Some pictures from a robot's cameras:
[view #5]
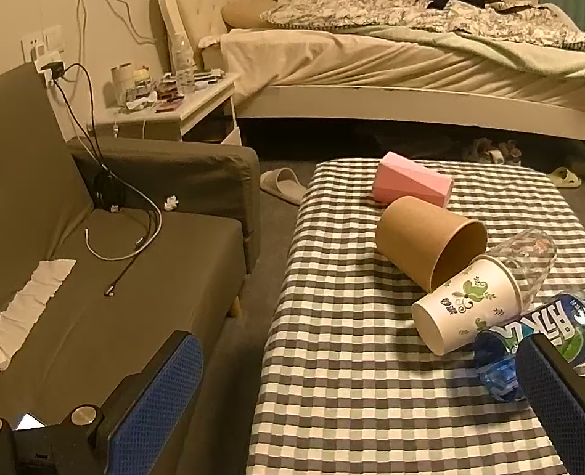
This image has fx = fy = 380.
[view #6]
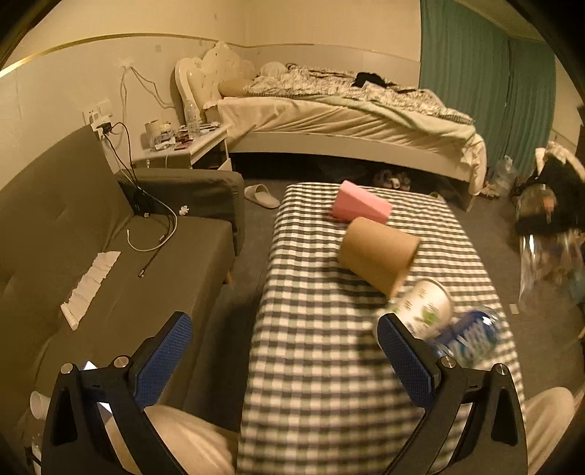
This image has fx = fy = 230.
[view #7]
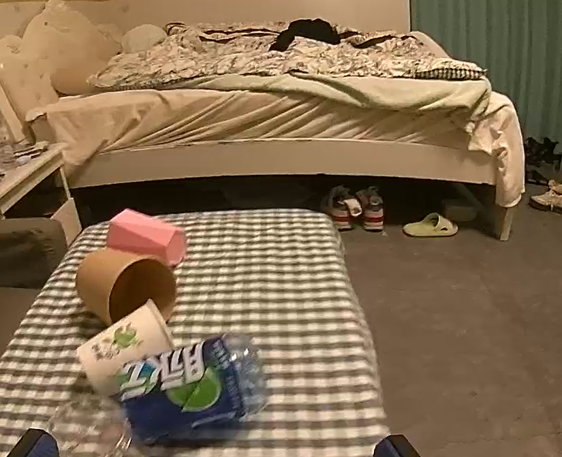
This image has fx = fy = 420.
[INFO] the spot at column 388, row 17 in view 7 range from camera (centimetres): 263.3
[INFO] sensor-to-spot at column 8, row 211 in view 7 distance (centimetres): 118.3
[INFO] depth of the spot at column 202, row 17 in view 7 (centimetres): 263.0
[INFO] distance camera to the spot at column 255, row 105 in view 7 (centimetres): 147.3
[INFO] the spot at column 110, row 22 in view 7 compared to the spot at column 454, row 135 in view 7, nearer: spot at column 454, row 135 in view 7
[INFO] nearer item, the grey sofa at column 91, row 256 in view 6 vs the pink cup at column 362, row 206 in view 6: pink cup
